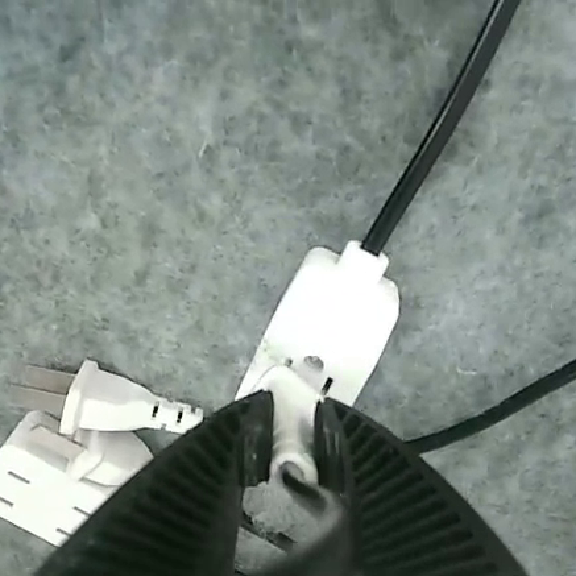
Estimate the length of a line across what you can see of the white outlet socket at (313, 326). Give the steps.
Physical span ≈ 2.9 cm
Endpoints: (275, 308), (379, 358)
Span in the image = √((379 − 275)² + (358 − 308)²) = 115 px
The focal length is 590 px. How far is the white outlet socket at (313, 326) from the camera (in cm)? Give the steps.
Depth = focal length × physical span ÷ span in the image = 590 × 2.9 ÷ 115 = 14.9 cm
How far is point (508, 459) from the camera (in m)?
0.189
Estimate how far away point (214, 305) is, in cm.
16.9
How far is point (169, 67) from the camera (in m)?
0.142
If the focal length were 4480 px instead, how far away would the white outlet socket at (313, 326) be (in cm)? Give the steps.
Depth = focal length × physical span ÷ span in the image = 4480 × 2.9 ÷ 115 = 113.0 cm
